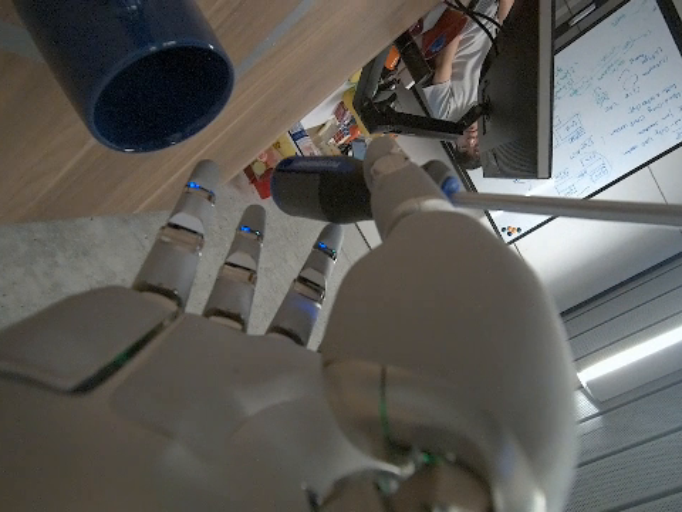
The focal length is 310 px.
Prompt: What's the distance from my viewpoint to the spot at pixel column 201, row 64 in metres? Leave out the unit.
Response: 0.20

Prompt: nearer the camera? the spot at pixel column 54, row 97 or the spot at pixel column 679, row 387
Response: spot at pixel column 54, row 97

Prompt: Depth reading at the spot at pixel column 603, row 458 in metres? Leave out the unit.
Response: 1.31

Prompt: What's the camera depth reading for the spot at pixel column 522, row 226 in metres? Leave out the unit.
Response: 1.97

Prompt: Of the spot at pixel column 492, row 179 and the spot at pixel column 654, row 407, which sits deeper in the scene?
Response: spot at pixel column 492, row 179

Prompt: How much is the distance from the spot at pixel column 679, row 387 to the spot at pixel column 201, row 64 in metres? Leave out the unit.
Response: 2.06

